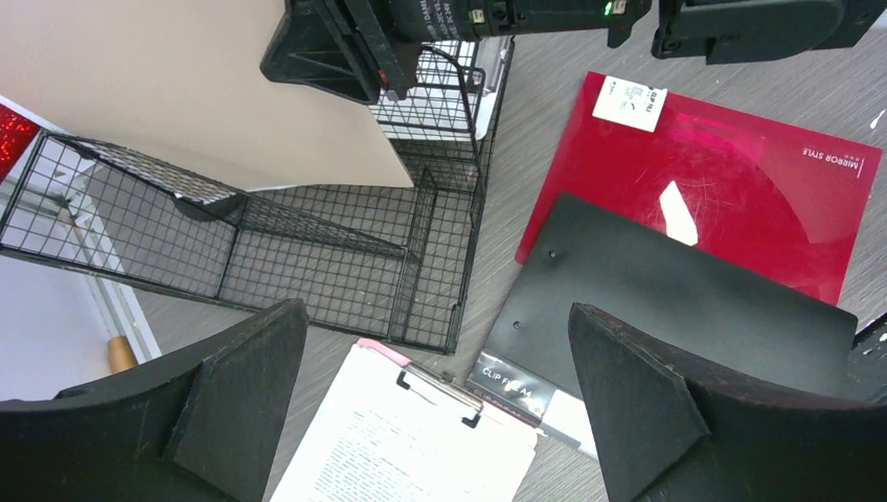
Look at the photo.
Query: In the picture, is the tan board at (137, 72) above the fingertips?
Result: Yes
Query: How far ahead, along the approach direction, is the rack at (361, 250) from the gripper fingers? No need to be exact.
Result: 27 centimeters
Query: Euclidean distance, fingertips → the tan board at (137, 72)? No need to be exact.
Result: 26 centimeters
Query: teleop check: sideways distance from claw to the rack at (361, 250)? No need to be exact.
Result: Left 9 centimeters
